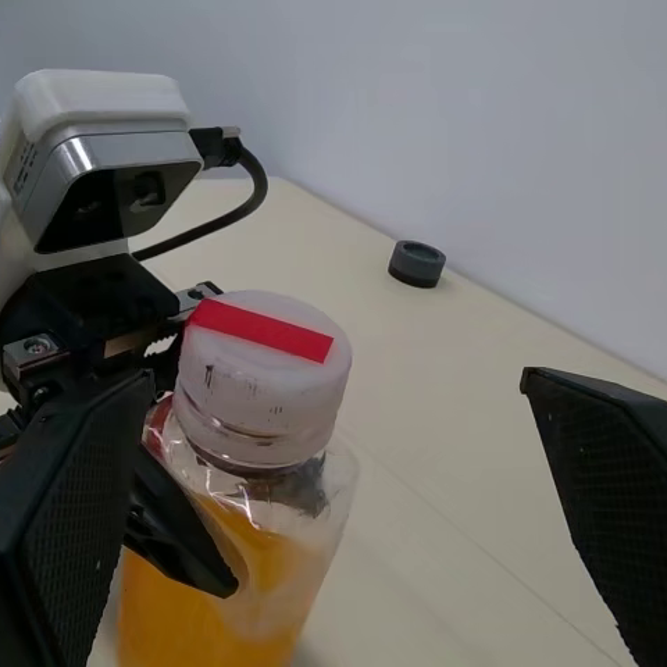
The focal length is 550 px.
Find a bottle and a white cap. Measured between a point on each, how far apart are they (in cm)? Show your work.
Bottle: pixel (242, 431), depth ≈ 10.9 cm
White cap: pixel (273, 402), depth ≈ 10.5 cm
Gap in the image plane ≈ 0.9 cm
Depth gap = 10.9 - 10.5 = 0.4 cm
Total distance = sqrt(gap in the image plane^2 + depth gap^2) = sqrt(0.9^2 + 0.4^2) = 1.0 cm
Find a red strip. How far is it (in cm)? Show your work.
Pixel: (224, 318)
Edges: (195, 310), (329, 350)
Span in pixels = sqrt((329 - 195)^2 + (350 - 310)^2) = 140 px
True span ≈ 3.0 cm
Depth = focal length * true span / span in pixels = 550 * 3.0 / 140 = 11.8 cm
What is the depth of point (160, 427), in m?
0.134
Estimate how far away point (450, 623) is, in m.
0.268
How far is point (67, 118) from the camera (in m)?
0.120
